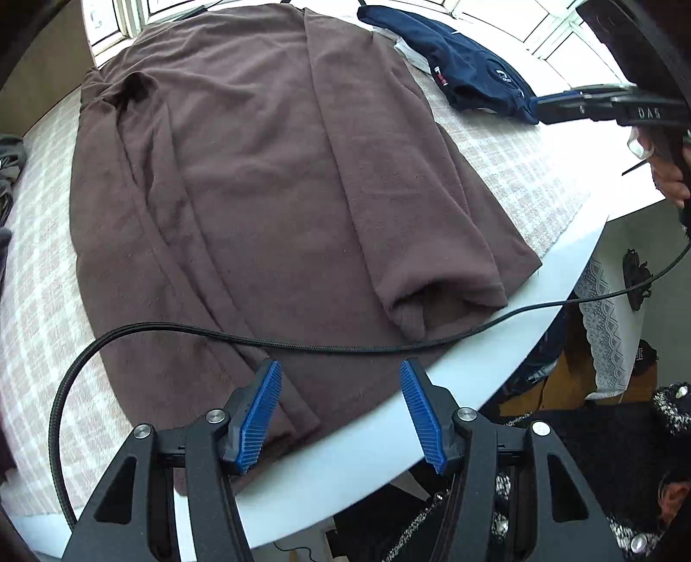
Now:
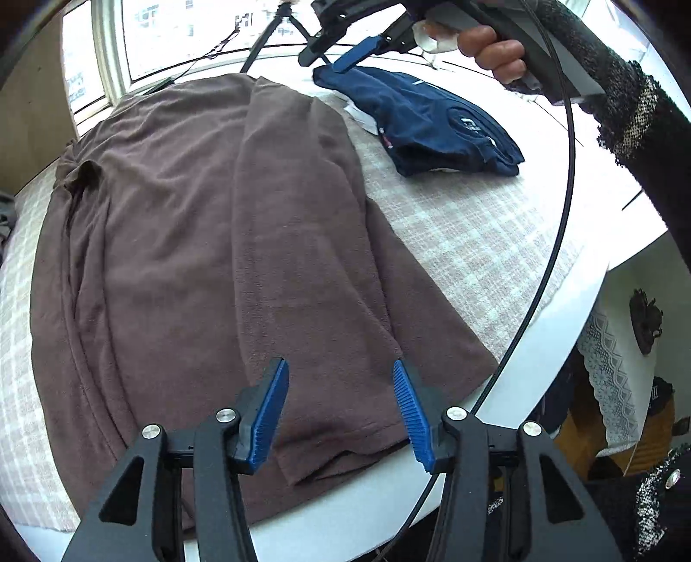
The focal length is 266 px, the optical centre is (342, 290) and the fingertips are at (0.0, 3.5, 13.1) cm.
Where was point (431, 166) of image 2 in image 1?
[479, 105]
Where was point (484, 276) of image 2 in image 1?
[521, 198]
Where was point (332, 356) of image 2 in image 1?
[438, 236]
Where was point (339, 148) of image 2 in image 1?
[404, 78]
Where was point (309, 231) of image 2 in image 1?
[401, 140]
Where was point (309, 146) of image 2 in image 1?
[383, 73]
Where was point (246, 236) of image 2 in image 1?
[345, 137]
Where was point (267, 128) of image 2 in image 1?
[335, 51]
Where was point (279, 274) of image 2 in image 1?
[385, 171]
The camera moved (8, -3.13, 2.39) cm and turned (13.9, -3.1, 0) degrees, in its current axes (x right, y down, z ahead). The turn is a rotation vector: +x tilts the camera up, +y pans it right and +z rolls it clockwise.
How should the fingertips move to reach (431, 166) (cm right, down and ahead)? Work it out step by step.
Same point in image 1: (479, 105)
Lens distortion: too large to triangulate
Depth by eye ≈ 24.1 cm
Right of the camera ≈ 9.2 cm
Down from the camera ≈ -12.8 cm
Offset = (right, down, depth) − fingertips = (9.2, -12.8, 24.1) − (0.0, 3.5, 13.1) = (9.2, -16.3, 11.0) cm
Would closing now pinch that exact spot? no
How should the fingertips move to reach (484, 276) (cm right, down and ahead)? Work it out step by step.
Same point in image 1: (521, 198)
Lens distortion: too large to triangulate
Depth by eye ≈ 20.6 cm
Right of the camera ≈ 12.3 cm
Down from the camera ≈ -1.2 cm
Offset = (right, down, depth) − fingertips = (12.3, -1.2, 20.6) − (0.0, 3.5, 13.1) = (12.3, -4.7, 7.5) cm
Would closing now pinch that exact spot? no
